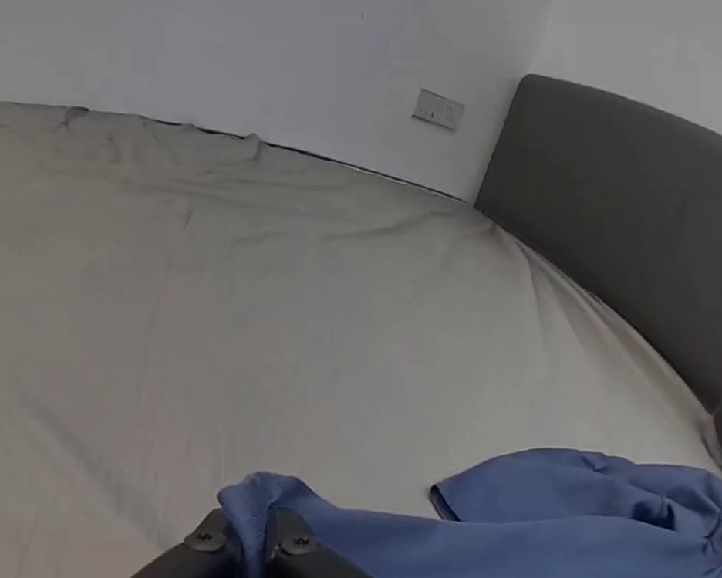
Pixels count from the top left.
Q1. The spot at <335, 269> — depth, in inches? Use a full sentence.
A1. The estimated depth of the spot at <335, 269> from the camera is 22.9 in.

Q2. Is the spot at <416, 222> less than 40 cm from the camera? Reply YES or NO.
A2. NO

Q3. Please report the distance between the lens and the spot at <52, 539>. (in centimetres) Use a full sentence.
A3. The spot at <52, 539> is at a depth of 16.1 cm.

